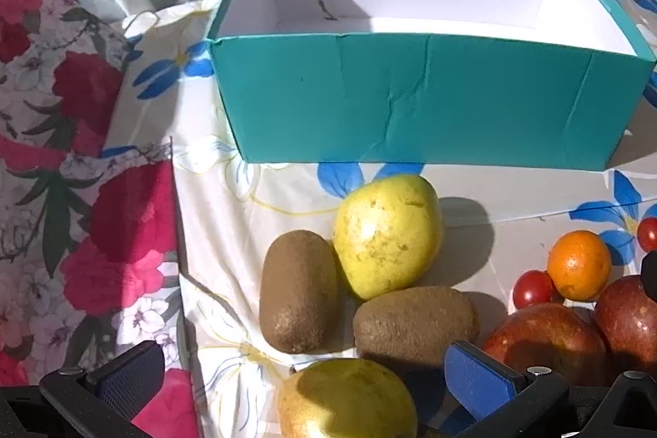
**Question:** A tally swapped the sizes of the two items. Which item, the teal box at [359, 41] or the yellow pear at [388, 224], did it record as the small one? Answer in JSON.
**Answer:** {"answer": "the teal box"}

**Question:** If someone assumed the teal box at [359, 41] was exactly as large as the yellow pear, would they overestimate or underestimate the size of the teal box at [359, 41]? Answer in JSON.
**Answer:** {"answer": "underestimate"}

